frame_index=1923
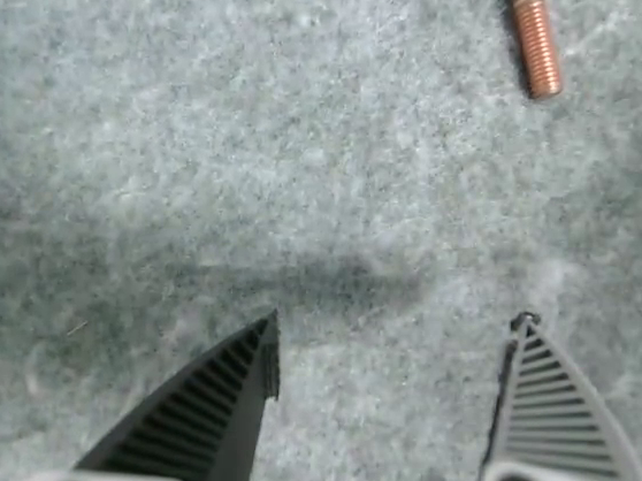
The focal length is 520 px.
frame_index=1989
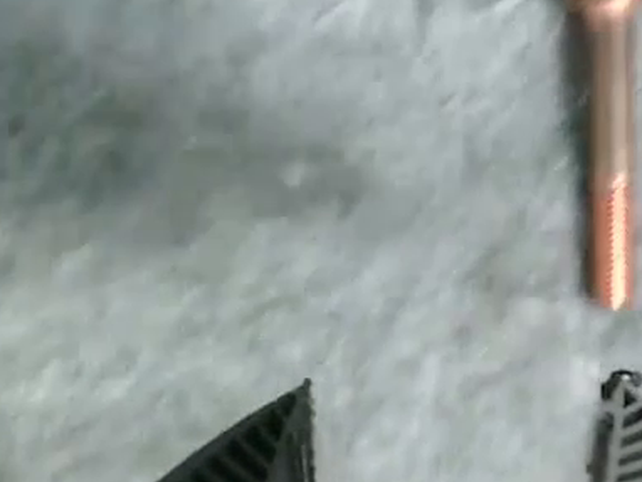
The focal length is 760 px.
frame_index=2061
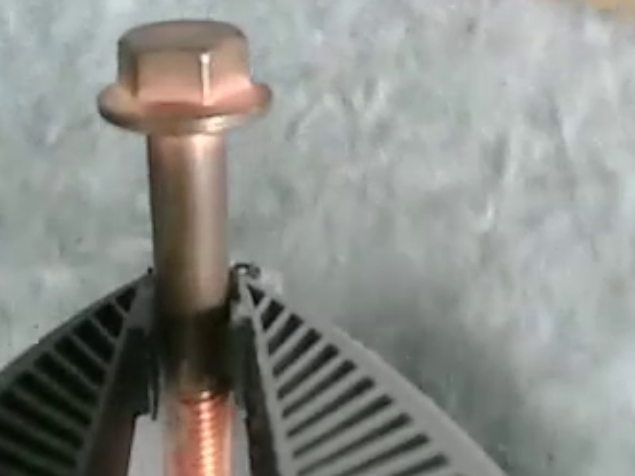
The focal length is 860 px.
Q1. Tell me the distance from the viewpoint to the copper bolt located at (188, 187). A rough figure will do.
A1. Approx. 4 inches

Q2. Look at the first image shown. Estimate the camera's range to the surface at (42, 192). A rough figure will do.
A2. Approx. 6 inches

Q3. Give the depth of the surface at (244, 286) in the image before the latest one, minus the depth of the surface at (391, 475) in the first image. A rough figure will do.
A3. 1 inch

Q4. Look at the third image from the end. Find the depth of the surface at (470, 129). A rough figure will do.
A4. Approx. 6 inches

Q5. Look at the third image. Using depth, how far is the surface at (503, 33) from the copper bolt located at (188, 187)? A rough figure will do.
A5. Approx. 6 inches

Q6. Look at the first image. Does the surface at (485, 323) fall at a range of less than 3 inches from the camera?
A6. No

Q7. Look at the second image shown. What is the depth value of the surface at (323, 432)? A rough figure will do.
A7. Approx. 7 inches

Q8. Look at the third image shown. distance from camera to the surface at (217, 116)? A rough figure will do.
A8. Approx. 4 inches

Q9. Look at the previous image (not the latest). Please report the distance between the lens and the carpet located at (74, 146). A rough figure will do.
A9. Approx. 7 inches

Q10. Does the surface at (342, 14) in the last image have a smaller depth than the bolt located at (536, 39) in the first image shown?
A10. No

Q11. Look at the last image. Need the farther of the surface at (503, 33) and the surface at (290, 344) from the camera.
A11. The surface at (503, 33)

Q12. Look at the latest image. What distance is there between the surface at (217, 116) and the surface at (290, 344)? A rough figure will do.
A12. Approx. 1 inch

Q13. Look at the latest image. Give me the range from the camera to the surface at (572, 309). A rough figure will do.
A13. Approx. 9 inches

